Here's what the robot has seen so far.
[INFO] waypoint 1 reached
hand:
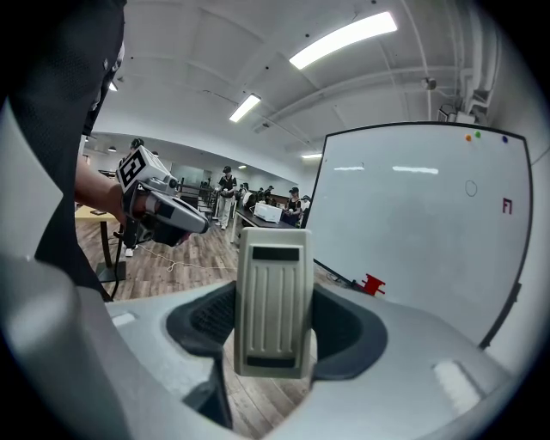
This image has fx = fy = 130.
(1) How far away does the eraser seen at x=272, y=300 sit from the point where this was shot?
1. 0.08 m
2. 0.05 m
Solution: 1
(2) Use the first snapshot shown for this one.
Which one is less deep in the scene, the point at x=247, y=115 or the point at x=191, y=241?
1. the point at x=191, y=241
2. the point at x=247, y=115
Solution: 1
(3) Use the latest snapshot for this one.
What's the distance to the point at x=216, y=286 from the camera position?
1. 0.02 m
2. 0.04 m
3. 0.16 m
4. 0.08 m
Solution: 4
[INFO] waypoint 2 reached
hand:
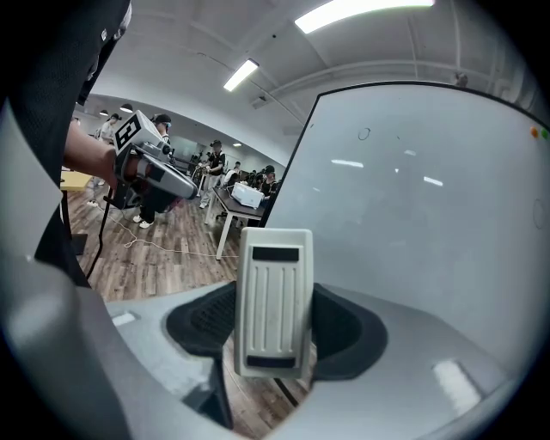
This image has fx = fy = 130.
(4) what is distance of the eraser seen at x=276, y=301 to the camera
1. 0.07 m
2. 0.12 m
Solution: 1
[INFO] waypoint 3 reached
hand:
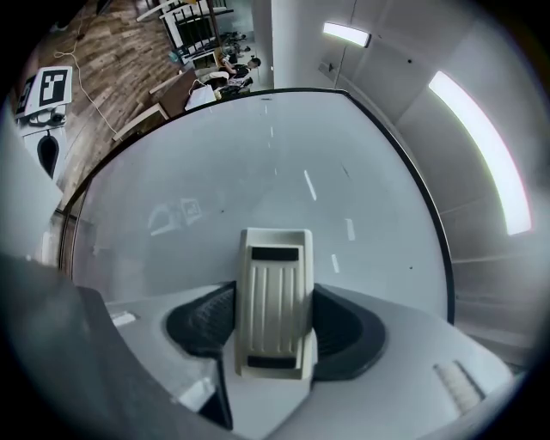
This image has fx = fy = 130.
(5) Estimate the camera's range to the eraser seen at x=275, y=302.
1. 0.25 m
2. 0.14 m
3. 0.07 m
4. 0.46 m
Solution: 3
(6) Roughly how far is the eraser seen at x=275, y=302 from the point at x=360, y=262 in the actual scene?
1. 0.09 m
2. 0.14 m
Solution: 1
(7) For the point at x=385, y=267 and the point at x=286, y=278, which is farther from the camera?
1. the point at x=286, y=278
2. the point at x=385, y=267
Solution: 2
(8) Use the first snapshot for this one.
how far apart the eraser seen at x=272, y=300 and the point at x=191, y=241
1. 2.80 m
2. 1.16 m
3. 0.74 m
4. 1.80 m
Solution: 1
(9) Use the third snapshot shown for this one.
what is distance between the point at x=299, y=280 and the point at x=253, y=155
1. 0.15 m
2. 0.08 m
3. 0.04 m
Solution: 1
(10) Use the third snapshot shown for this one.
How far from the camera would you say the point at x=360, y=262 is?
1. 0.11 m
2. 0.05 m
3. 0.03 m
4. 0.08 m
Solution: 1
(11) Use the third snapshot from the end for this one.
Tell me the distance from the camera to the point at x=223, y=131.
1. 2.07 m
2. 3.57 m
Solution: 2
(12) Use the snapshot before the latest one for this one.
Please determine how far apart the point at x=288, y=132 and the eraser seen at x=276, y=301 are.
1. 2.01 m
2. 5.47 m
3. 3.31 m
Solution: 2
